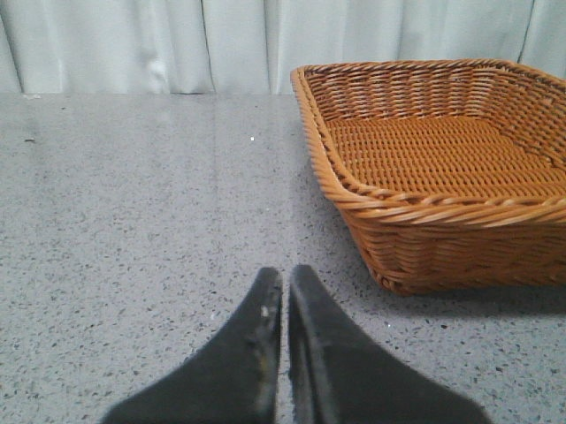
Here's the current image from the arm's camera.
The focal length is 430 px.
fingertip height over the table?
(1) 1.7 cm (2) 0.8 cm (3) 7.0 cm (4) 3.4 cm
(3)
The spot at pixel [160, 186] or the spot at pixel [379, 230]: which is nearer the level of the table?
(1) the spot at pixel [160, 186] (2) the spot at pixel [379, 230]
(1)
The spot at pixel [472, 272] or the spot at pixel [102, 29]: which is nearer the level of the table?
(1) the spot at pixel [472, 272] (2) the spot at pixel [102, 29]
(1)
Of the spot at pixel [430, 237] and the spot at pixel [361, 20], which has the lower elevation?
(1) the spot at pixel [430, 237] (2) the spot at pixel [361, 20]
(1)
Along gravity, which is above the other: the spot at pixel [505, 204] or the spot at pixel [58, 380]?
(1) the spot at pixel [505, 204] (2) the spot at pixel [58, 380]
(1)
